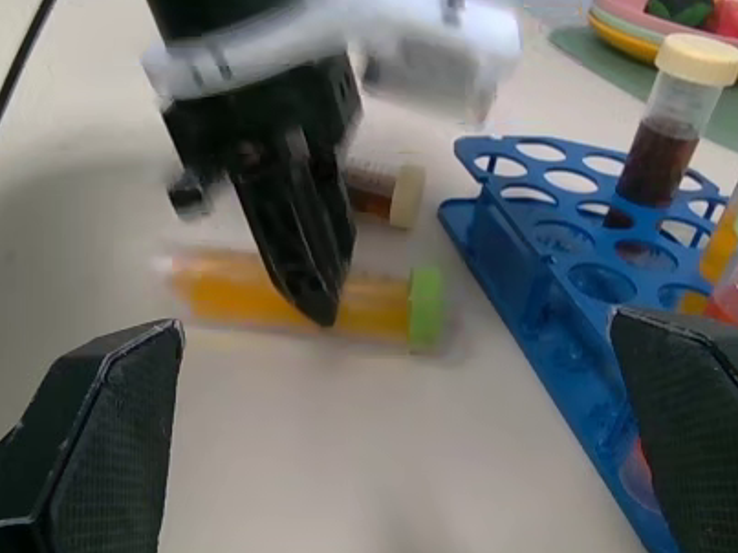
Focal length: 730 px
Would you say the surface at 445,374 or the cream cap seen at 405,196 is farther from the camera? The cream cap seen at 405,196 lies farther out.
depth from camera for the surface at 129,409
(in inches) That's 3.1 in.
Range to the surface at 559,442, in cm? Roughly 26.9 cm.
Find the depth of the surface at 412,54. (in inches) Roughly 8.5 in from the viewpoint.
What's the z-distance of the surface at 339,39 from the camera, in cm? It's about 21.6 cm away.
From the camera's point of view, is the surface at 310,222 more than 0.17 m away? yes
